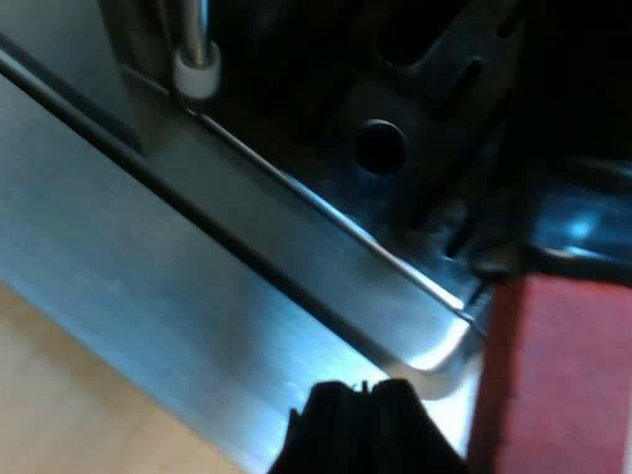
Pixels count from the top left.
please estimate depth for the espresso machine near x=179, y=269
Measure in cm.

That's 24.0 centimeters.

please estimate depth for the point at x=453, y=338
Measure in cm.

That's 24.5 centimeters.

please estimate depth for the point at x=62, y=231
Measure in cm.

That's 23.8 centimeters.

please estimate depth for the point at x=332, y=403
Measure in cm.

That's 10.5 centimeters.

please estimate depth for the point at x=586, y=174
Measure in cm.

That's 12.0 centimeters.

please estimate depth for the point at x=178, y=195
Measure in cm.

That's 24.7 centimeters.

